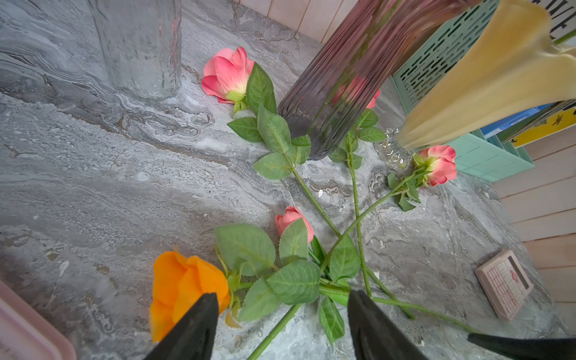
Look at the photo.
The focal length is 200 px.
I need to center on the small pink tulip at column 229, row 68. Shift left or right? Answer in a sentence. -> The small pink tulip at column 229, row 68 is positioned to the gripper's left.
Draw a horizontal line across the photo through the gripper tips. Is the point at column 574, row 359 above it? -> No.
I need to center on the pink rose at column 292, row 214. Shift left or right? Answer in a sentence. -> The pink rose at column 292, row 214 is positioned to the gripper's right.
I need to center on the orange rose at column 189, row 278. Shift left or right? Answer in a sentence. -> The orange rose at column 189, row 278 is positioned to the gripper's left.
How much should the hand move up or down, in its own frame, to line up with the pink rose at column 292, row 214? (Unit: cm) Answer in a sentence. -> The up/down offset of the pink rose at column 292, row 214 from the tool axis, in the tool frame, is 4 cm down.
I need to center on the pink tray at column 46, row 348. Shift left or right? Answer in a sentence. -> The pink tray at column 46, row 348 is positioned to the gripper's left.
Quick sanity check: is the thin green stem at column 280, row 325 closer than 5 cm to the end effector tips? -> no
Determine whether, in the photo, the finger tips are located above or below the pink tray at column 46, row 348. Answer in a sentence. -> The finger tips appear above the pink tray at column 46, row 348 in the photo.
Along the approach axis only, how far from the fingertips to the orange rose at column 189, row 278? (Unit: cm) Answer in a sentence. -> Counting only the direction the gripper points, the orange rose at column 189, row 278 is ahead of the jaw tips by 4 cm.
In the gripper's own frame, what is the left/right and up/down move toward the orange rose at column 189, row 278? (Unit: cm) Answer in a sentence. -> Aligning the claw with the orange rose at column 189, row 278 in the gripper frame takes 7 cm to the left and 3 cm down.
